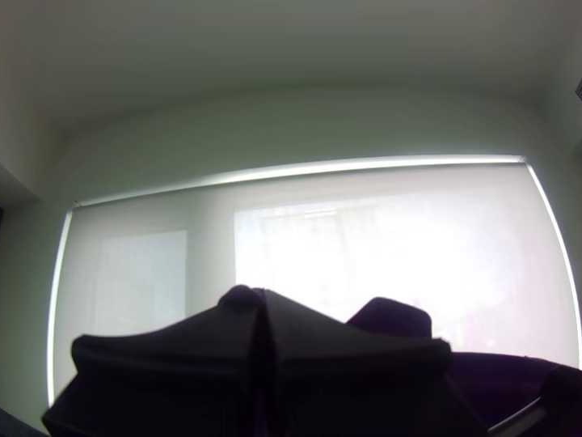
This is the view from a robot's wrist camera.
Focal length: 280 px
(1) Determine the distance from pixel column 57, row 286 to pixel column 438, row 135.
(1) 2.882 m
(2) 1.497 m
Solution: (2) 1.497 m
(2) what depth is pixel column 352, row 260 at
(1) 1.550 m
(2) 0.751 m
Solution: (2) 0.751 m
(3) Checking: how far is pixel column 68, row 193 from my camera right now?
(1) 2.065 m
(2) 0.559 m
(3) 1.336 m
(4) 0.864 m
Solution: (4) 0.864 m
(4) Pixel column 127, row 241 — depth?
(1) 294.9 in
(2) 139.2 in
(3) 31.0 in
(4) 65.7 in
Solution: (3) 31.0 in
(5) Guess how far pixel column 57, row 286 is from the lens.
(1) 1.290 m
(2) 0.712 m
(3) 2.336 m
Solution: (2) 0.712 m
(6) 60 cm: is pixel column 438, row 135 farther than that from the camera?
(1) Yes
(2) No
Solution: (1) Yes
